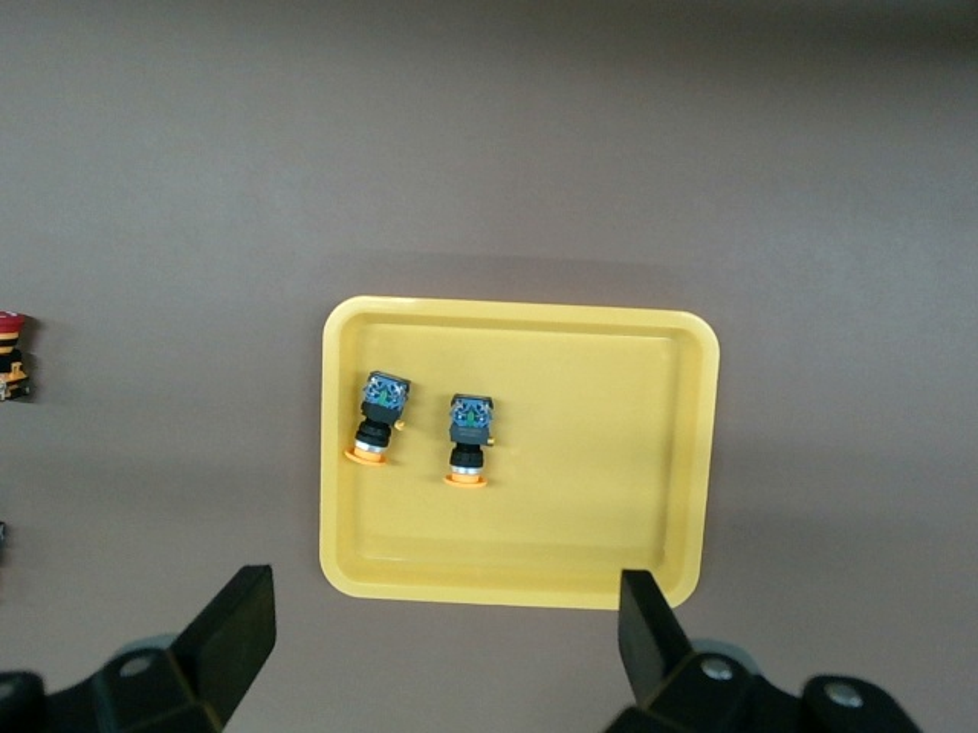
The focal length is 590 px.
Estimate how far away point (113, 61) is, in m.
0.500
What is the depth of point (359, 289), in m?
0.519
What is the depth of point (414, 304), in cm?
49.5
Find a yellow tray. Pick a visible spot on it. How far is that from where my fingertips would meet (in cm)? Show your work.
Where the fingertips would meet: at (453, 584), depth ≈ 16.4 cm
Yellow tray: at (602, 393), depth ≈ 52.7 cm
Ahead = object depth - fingertip depth = 52.7 - 16.4 = 36.3 cm
Right of the fingertips ≈ 10.9 cm
Down from the fingertips ≈ -3.8 cm
Total distance = √(ahead² + right² + down²) = √(36.3² + 10.9² + (-3.8)²) = 38.1 cm
